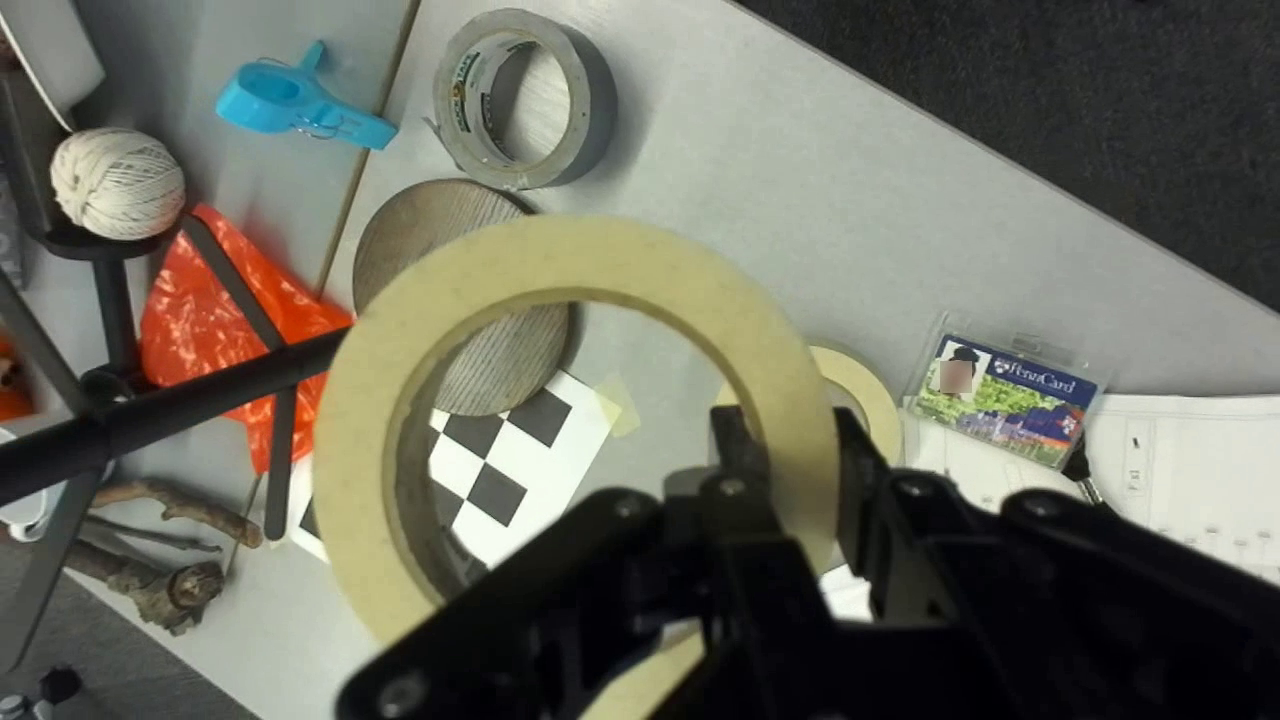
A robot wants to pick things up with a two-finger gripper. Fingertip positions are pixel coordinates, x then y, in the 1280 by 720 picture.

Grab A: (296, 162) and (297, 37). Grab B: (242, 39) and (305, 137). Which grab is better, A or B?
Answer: B

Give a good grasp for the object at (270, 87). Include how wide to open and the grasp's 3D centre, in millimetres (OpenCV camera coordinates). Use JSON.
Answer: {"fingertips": [[269, 33], [269, 158]], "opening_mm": 70, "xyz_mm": [-221, -157, 436]}

